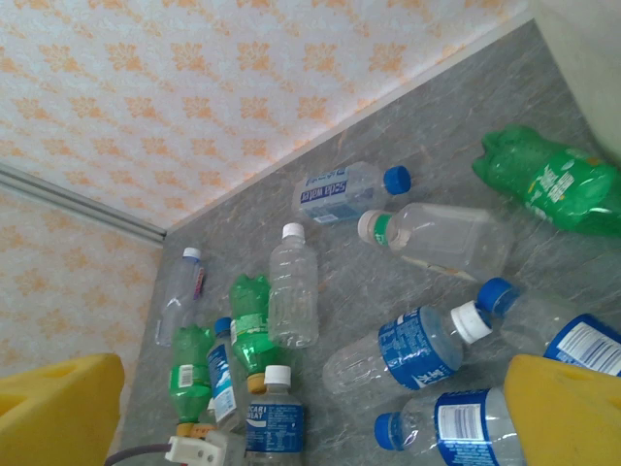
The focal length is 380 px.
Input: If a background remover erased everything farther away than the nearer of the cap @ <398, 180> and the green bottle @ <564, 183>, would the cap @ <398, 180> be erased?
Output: yes
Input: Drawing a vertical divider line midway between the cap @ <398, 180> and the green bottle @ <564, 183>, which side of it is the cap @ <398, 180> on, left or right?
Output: left
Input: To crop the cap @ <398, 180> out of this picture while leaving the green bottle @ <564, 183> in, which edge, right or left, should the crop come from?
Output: left
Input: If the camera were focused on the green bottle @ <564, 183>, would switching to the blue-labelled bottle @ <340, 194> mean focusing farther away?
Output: yes
